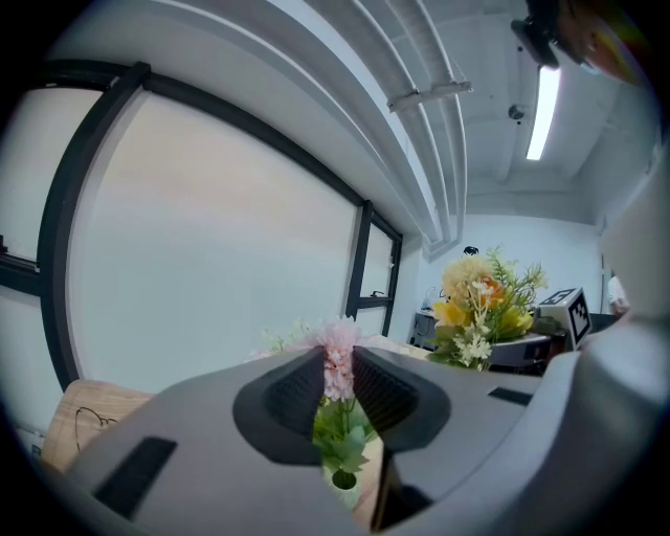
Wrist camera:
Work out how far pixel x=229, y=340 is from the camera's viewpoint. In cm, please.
The distance between the lens and pixel x=229, y=340 is 67.7 cm.
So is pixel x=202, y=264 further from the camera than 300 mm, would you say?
Yes
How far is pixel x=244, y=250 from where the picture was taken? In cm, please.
Measured from the camera, pixel x=244, y=250 is 72.0 cm away.
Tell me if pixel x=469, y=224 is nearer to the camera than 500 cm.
Yes
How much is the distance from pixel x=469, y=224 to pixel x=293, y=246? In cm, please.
Measured in 3D, the distance from pixel x=469, y=224 to pixel x=293, y=246 is 310.1 cm.
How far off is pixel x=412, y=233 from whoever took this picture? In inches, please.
Seen from the camera, pixel x=412, y=233 lies at a depth of 76.8 in.
